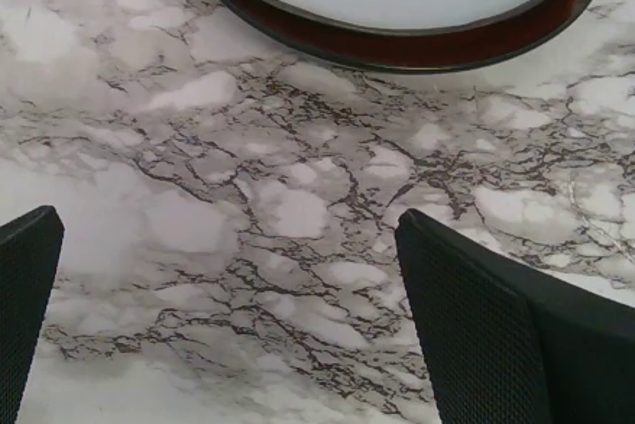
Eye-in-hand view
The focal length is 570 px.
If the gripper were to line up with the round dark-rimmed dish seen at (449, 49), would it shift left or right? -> Right.
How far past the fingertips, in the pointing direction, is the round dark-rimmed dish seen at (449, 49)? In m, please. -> 0.098 meters.
